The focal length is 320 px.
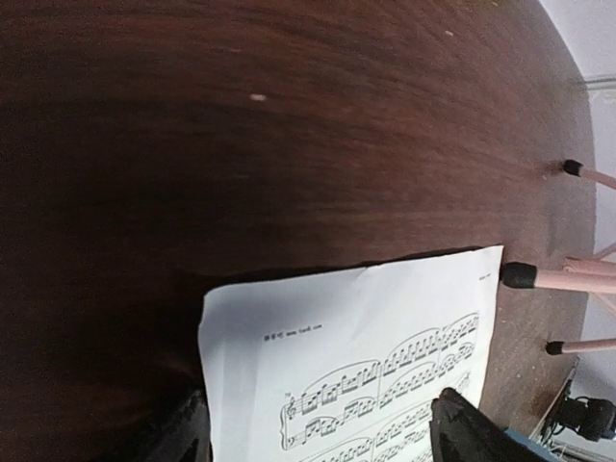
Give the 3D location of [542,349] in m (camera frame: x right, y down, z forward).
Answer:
(0.299, 0.144, 0.341)

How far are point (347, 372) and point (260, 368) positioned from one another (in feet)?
0.141

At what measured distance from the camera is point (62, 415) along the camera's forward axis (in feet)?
0.220

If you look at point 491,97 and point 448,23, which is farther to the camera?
point 491,97

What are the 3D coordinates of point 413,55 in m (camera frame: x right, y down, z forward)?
(0.048, -0.092, 0.139)

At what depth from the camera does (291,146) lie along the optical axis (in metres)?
0.106

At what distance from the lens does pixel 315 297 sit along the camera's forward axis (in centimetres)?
11.6

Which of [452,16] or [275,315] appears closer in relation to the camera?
[275,315]

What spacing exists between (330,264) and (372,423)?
0.091m

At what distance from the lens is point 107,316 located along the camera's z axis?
0.250 feet

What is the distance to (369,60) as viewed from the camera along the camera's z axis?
0.122 m

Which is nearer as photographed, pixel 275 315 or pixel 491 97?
pixel 275 315

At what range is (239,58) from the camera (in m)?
0.091

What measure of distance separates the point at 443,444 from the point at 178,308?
9.1 cm

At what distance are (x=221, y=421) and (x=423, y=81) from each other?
0.570 ft

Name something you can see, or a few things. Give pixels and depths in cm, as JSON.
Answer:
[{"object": "page", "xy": [365, 327], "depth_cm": 13.3}]

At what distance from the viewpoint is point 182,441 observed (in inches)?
2.91

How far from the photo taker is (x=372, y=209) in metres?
0.130
